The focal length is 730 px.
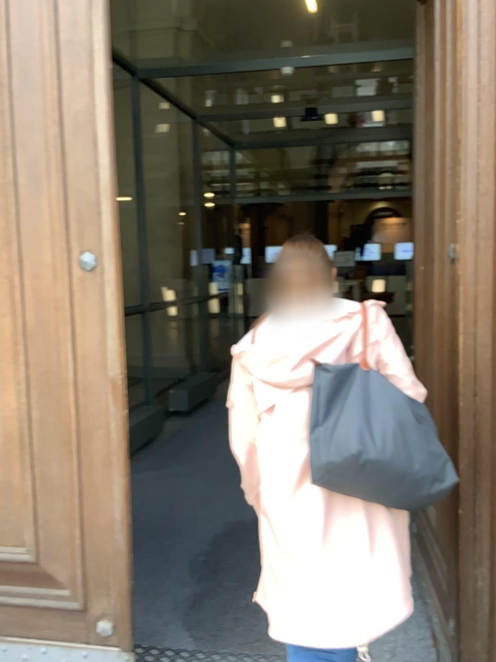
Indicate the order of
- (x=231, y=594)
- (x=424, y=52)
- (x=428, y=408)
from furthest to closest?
(x=231, y=594) > (x=424, y=52) > (x=428, y=408)

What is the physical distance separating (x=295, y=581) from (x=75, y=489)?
107cm

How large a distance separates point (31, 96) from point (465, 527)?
6.46 feet

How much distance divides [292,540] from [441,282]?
1.04m

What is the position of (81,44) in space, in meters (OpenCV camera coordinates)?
(-0.53, -0.91, 2.36)

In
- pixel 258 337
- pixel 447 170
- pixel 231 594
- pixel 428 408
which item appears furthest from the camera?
pixel 231 594

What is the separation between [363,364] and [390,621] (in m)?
0.62

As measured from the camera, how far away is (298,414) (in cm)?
184

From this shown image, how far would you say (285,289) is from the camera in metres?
2.10

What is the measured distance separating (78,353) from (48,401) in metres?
0.20

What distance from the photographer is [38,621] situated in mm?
2587

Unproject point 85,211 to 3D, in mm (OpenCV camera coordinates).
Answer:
(-532, -391, 2408)

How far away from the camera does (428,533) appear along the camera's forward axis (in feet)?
8.16

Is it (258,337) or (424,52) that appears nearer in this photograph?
(258,337)

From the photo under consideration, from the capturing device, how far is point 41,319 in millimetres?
2491

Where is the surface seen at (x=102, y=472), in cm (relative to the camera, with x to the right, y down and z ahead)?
(-50, 48, 249)

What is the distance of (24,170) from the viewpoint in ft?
8.06

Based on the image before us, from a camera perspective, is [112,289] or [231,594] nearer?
[112,289]

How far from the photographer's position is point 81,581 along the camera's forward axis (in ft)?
8.37

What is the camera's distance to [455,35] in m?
2.16

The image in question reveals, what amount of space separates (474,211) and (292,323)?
67 cm

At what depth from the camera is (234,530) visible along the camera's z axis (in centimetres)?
412
